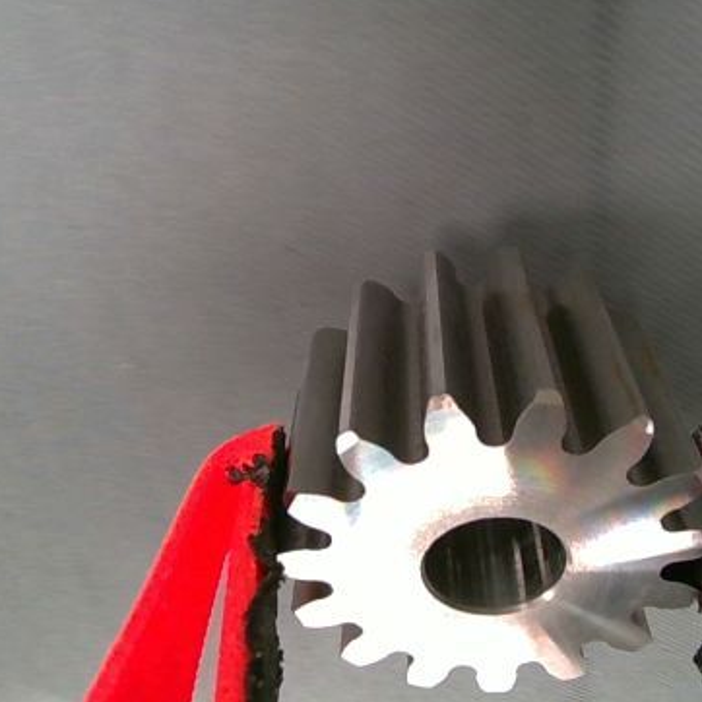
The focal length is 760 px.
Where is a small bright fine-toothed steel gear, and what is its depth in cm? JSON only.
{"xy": [499, 478], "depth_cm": 7.6}
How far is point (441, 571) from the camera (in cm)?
8.6
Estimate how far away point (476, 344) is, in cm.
8.5
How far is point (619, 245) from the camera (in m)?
0.112
